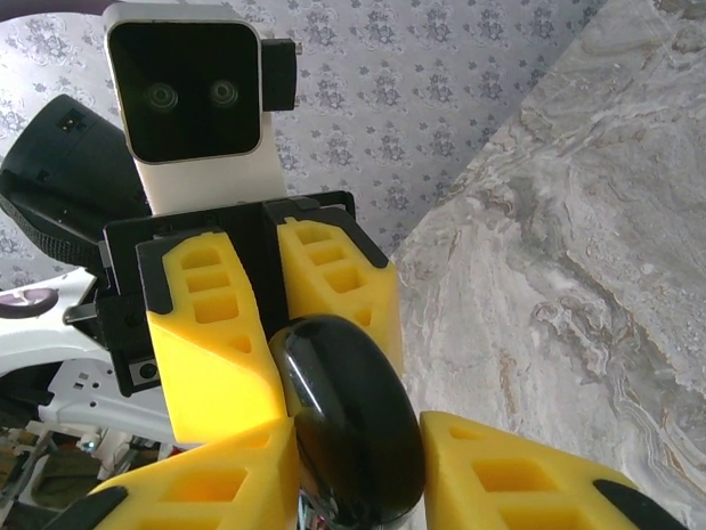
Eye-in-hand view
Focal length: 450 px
Which one is more in the foreground, point (607, 459) or point (98, 92)? Answer in a sentence.
Answer:
Point (607, 459) is closer.
Based on this photo, what's the distance between point (362, 116) and point (607, 459)? Report lengths in inches. No need to be exact. Answer in a sentence.
Answer:
My estimate is 21 in.
What's the range from the camera to point (423, 463)? Report lengths in inches. No need to be exact. Tell me briefly.
Answer:
Depth: 3 in.
Distance of point (606, 357) from the lens? Report lengths in inches. No need to be exact. Answer in a sentence.
Answer:
The camera is 15 in from point (606, 357).
I'm trying to figure out how much farther back point (362, 116) is than point (73, 333). Any idea? Report lengths in inches. No need to be exact. Tell me briefly.
Answer:
Just about 15 in.
